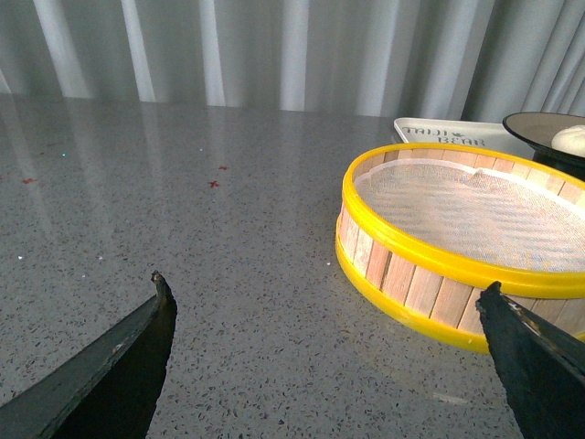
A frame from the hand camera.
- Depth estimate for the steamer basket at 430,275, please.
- 9.1 inches.
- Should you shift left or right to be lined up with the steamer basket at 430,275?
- Right.
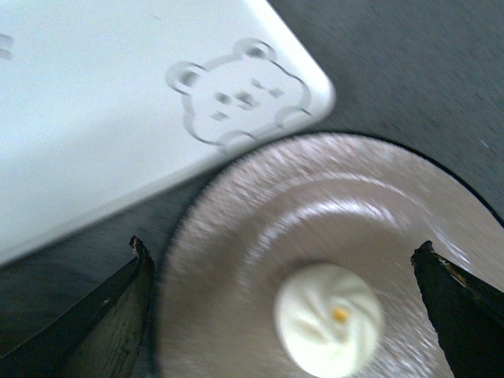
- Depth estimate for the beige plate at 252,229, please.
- 7.7 inches.
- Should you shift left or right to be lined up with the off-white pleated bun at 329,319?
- Right.
